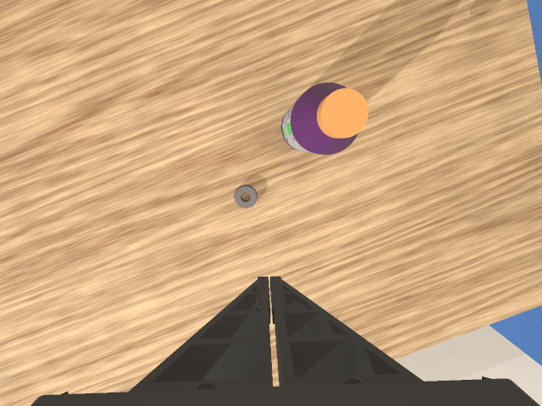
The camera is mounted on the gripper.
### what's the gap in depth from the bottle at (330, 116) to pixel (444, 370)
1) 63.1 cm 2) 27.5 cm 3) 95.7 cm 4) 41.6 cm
4

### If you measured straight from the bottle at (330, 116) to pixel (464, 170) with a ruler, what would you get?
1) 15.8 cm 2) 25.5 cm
2

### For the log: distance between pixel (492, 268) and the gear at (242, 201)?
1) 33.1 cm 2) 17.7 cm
1

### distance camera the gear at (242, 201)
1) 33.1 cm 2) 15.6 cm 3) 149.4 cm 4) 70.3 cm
1

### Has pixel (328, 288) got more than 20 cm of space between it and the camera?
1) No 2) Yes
2

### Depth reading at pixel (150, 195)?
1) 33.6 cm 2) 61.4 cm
1

